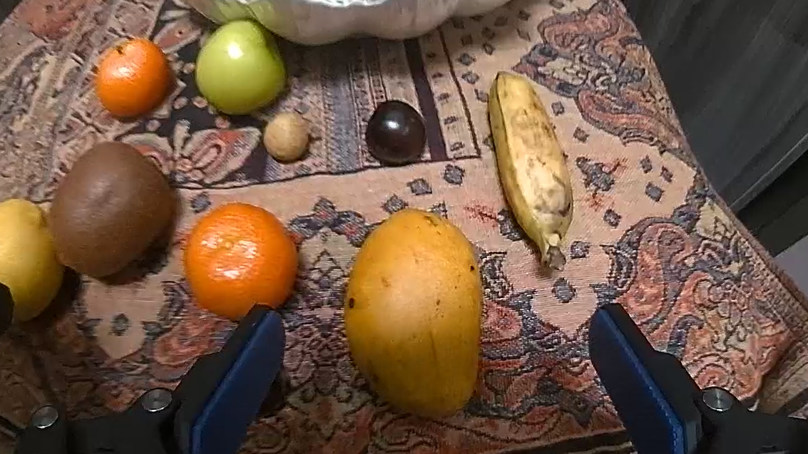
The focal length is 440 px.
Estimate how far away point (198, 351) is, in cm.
15.3
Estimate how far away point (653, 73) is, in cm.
27.6
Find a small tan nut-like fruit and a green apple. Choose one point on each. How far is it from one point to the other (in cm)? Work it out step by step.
Small tan nut-like fruit: at (288, 132), depth ~ 19.4 cm
Green apple: at (241, 70), depth ~ 19.1 cm
Gap across the image ~ 3.9 cm
Depth gap = 19.4 - 19.1 = 0.3 cm
Straight-line distance = sqrt(gap across the image**2 + depth gap**2) = sqrt(3.9**2 + 0.3**2) = 3.9 cm
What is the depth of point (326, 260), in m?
0.181
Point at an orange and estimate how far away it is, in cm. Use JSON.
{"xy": [241, 257], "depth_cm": 14.5}
